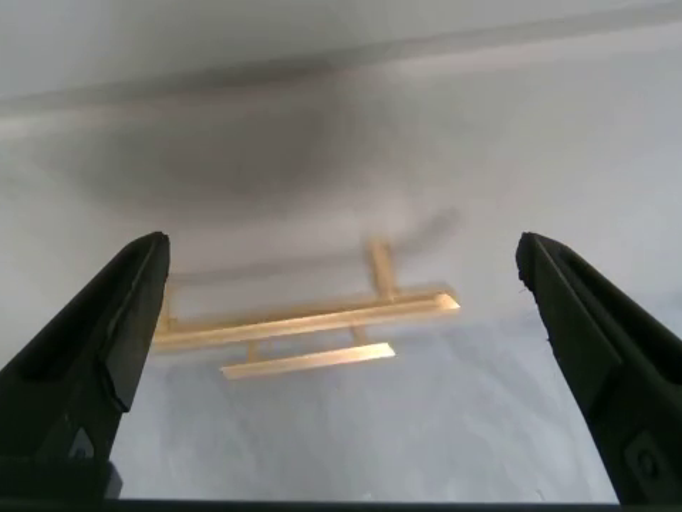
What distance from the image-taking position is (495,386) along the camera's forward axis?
68.7 cm

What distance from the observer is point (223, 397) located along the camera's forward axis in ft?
2.259

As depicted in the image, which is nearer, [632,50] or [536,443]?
[632,50]

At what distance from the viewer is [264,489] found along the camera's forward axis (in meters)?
0.646

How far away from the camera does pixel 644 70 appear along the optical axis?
0.177m

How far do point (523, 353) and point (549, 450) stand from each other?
0.134 metres

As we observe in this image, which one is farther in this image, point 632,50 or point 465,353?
point 465,353

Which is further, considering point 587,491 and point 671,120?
point 587,491

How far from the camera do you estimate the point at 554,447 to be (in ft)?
2.164

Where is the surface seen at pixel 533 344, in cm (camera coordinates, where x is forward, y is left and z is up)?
(70.6, -28.3, -13.1)

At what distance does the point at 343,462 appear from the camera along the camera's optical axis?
0.656m

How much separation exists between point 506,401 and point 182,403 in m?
0.476

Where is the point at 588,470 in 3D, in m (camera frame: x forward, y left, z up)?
(0.646, -0.333, -0.289)

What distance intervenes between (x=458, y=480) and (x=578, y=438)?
7.04 inches

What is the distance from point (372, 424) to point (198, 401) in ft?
0.859

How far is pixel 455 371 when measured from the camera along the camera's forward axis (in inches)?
27.27

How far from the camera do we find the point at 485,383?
687 mm
